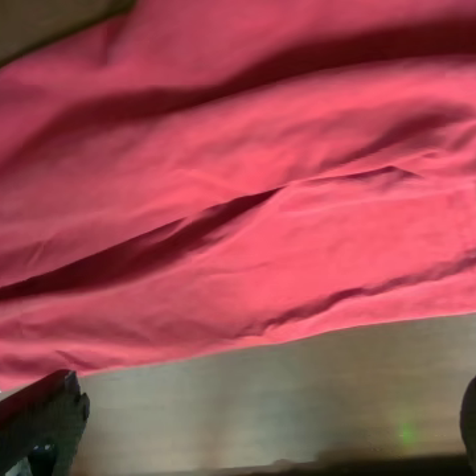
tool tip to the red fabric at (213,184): 0.147 m
